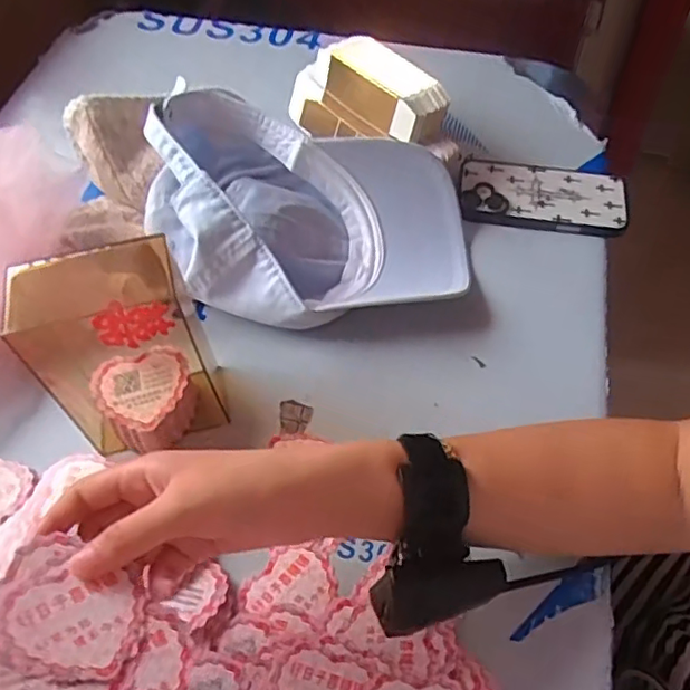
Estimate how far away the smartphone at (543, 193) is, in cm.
58.2
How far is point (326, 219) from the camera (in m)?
0.470
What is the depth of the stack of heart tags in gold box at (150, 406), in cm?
44.4
